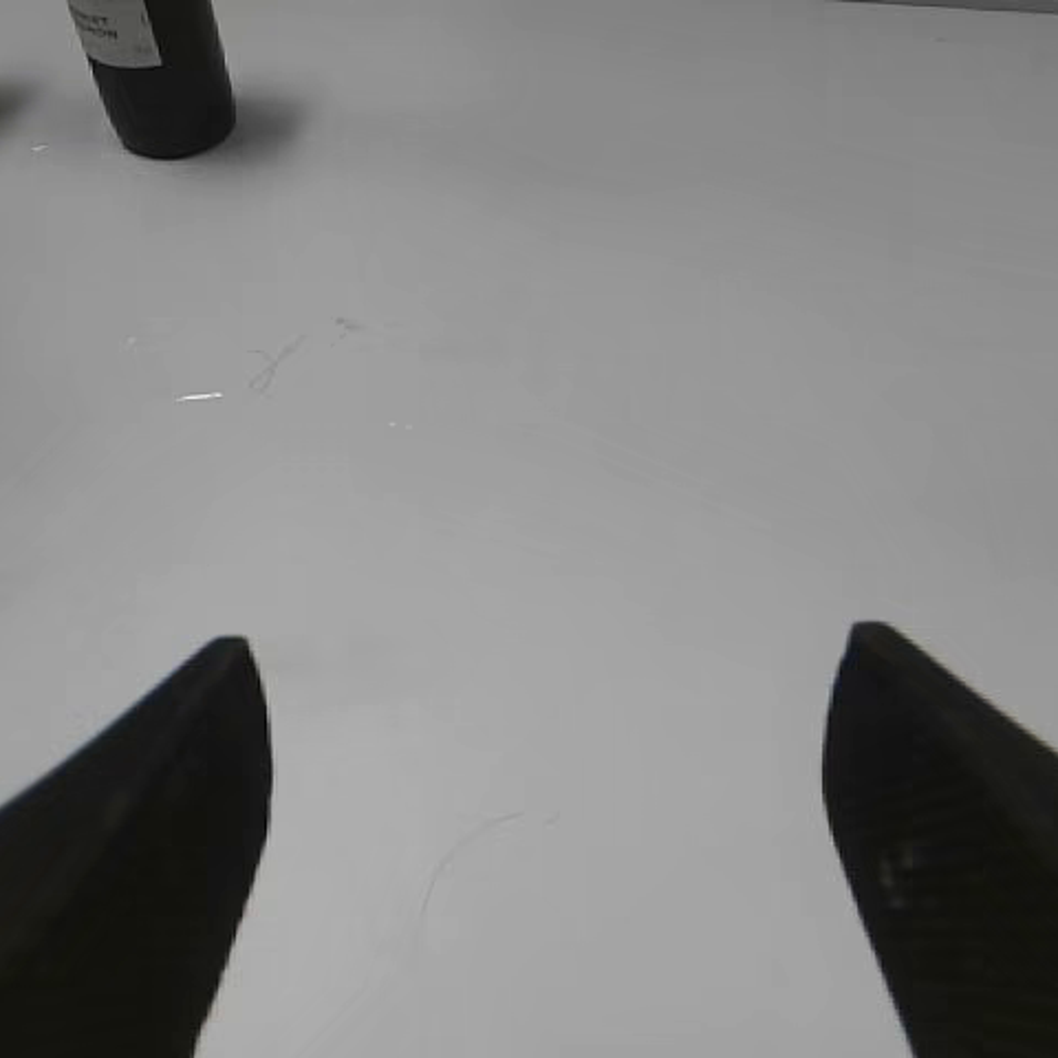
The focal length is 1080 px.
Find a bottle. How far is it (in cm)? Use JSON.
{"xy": [155, 49], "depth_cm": 47.8}
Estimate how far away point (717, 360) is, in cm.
43.9
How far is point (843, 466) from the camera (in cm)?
40.5
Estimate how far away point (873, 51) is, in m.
0.583
